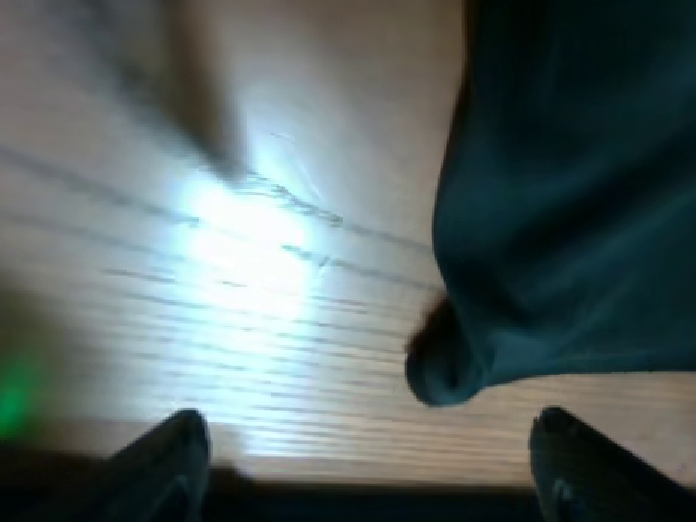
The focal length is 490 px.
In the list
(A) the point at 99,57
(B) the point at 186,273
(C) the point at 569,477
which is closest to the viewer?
(C) the point at 569,477

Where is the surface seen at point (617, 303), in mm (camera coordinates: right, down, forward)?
(92, 15, 162)

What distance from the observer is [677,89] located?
0.124 meters

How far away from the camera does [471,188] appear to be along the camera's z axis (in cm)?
13.3

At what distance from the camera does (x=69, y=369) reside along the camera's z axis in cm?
15.6

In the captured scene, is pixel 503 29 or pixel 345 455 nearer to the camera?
pixel 503 29

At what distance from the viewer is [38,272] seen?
0.135 m

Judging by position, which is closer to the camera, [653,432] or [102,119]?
[102,119]

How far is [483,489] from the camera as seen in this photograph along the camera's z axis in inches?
9.33

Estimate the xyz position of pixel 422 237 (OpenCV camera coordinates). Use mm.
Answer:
(22, -7, 145)

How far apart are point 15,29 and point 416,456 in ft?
0.652

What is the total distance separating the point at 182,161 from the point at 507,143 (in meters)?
0.083

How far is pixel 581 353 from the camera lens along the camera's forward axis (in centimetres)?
17.0

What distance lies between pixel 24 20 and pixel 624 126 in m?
0.144

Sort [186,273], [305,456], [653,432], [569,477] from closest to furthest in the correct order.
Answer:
[569,477] < [186,273] < [305,456] < [653,432]

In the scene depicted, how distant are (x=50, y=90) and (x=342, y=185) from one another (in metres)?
0.070

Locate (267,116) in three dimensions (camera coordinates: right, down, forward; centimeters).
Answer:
(-1.9, -3.5, 11.9)

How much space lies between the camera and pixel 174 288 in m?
0.144

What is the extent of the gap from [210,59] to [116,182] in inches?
1.55

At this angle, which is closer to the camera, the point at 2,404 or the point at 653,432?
the point at 2,404

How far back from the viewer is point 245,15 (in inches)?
4.17

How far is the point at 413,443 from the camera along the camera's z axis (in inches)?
8.10

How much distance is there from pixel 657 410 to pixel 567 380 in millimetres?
62
